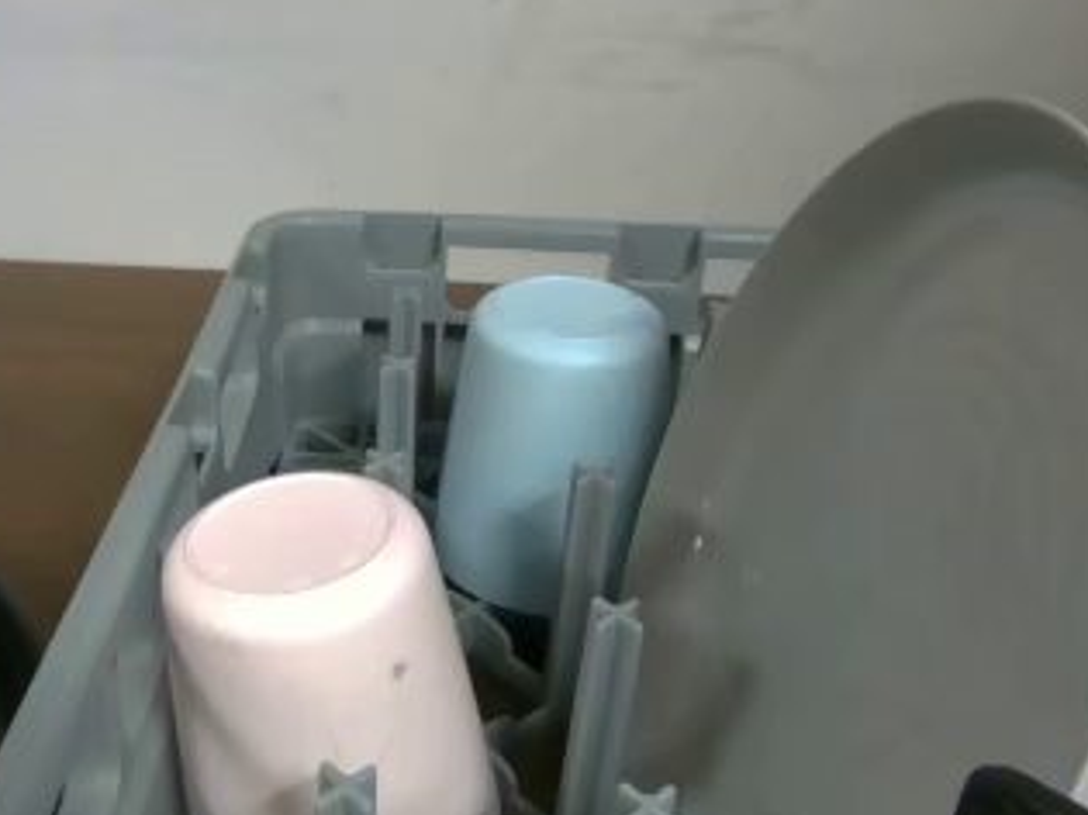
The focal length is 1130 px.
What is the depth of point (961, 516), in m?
0.22
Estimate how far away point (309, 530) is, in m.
0.24
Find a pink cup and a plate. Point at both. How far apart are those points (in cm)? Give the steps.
Pink cup: pixel (319, 675), depth ≈ 22.1 cm
Plate: pixel (934, 543), depth ≈ 22.3 cm
Difference across the image ≈ 12.5 cm
Depth difference = 22.3 - 22.1 = 0.2 cm
Straight-line distance = √(difference across the image² + depth difference²) = √(12.5² + 0.2²) = 12.5 cm
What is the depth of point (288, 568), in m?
0.23
